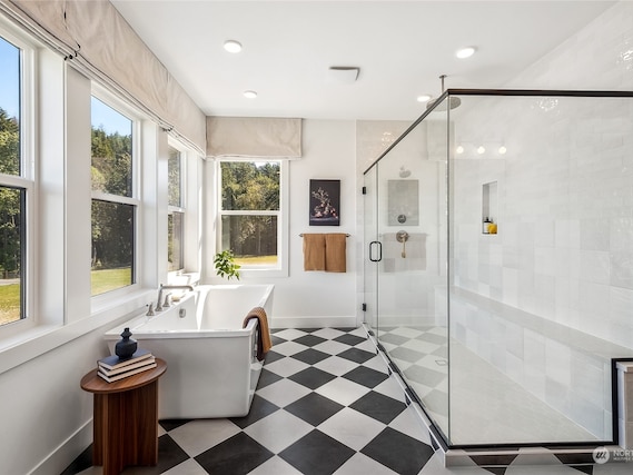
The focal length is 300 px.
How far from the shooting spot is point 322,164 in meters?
3.61

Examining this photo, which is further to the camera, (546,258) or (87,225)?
(546,258)

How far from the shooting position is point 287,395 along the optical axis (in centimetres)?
212

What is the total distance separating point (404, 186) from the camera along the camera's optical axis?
2.62 meters

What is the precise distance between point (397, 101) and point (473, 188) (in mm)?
1162

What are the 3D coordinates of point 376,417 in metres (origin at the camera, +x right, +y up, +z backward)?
(0.37, -1.12, -1.86)

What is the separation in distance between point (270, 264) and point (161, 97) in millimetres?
2063

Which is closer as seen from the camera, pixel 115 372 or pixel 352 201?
pixel 115 372

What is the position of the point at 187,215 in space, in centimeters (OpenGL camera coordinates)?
(-146, 25, -342)

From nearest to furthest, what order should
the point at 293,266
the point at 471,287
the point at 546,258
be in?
the point at 546,258, the point at 471,287, the point at 293,266

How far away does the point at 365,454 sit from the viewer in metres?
1.56

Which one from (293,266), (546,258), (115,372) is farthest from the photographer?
(293,266)

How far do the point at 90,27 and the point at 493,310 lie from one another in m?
3.24

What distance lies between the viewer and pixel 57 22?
4.48 feet

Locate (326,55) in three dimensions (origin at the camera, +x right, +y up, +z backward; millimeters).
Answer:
(75, 1348, -2224)

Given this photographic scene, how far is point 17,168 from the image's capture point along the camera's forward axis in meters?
1.41

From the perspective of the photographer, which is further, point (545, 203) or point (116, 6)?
point (545, 203)

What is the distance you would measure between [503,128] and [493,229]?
846mm

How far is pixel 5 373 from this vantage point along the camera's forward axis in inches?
47.1

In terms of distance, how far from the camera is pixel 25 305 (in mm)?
1433

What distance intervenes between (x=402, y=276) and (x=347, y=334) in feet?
3.64

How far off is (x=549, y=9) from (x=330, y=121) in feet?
7.19

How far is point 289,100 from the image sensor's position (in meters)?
3.03
